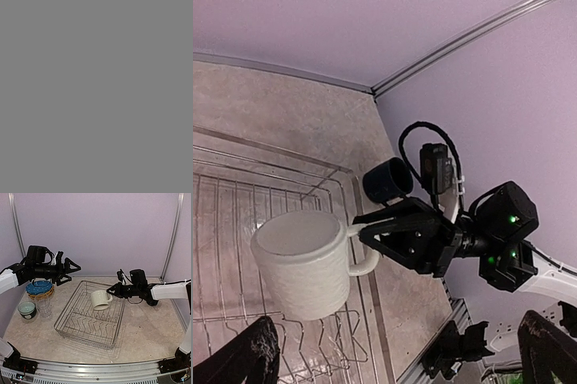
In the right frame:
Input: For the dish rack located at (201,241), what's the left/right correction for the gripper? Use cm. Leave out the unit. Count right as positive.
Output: -26.1
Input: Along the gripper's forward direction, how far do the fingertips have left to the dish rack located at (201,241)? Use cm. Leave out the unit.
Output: 19.8
